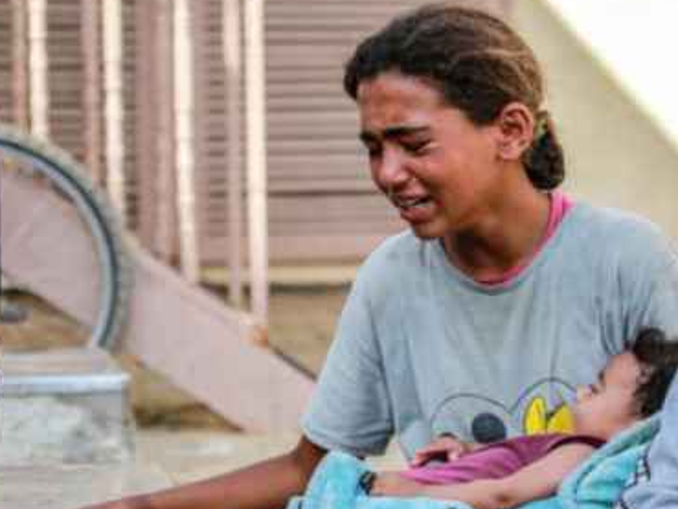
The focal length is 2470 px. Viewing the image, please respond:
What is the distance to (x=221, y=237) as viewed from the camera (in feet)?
33.3

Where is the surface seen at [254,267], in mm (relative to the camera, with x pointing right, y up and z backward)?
(-266, -40, -7779)

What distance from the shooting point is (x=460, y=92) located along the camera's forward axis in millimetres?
3510

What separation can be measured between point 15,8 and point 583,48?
368 cm

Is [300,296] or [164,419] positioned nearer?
[164,419]

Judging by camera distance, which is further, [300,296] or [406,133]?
[300,296]

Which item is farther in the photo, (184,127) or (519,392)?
(184,127)

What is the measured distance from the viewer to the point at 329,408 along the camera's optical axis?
3683 mm

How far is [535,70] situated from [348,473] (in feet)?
2.20

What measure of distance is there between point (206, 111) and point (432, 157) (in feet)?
22.3

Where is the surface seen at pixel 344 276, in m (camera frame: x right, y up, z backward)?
(0.02, -0.09, -10.52)

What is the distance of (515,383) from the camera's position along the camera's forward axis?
11.5 feet

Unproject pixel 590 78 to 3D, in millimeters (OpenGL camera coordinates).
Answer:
(1091, 764, -10723)

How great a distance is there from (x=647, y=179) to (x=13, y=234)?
395cm

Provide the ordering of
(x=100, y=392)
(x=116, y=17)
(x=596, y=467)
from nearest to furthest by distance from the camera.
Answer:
(x=596, y=467), (x=100, y=392), (x=116, y=17)

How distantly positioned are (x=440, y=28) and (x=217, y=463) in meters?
3.64

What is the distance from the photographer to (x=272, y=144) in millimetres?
10397

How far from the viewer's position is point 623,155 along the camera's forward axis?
10805 mm

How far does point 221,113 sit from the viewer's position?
33.8ft

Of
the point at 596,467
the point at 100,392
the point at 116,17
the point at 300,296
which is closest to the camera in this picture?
the point at 596,467

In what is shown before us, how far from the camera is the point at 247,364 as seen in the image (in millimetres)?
7689

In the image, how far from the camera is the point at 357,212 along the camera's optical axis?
34.0 ft

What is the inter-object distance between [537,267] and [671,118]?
24.1 feet
